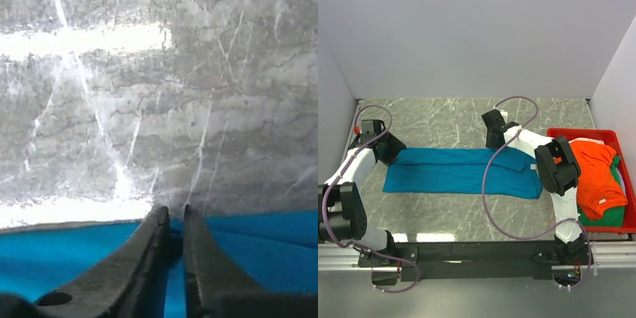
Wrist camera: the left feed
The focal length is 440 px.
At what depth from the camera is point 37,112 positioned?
0.160 meters

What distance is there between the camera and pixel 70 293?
3.14 inches

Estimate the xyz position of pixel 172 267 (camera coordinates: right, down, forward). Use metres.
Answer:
(0.005, 0.038, 0.155)

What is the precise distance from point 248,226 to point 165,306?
4.2cm

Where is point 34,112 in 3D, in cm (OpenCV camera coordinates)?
(-4.4, -1.6, 16.0)

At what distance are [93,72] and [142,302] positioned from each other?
0.085 m

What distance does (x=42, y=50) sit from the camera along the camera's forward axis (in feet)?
0.504

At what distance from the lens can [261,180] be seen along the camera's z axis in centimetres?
15.2

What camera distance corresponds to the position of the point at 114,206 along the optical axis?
164 mm

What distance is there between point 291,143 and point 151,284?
69mm

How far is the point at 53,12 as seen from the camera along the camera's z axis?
15.0 centimetres

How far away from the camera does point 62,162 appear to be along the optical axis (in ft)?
0.535

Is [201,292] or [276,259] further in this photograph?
[276,259]

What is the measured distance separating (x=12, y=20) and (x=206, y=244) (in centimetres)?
10.1

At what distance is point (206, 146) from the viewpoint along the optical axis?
152mm

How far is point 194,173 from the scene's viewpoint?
15.5 centimetres

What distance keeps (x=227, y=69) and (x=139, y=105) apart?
0.105 ft

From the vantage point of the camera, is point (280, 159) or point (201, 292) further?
point (280, 159)

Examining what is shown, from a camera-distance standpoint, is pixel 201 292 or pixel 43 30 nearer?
pixel 201 292

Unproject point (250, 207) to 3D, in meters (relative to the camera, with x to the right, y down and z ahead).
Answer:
(0.032, 0.017, 0.155)

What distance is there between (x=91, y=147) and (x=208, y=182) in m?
0.043
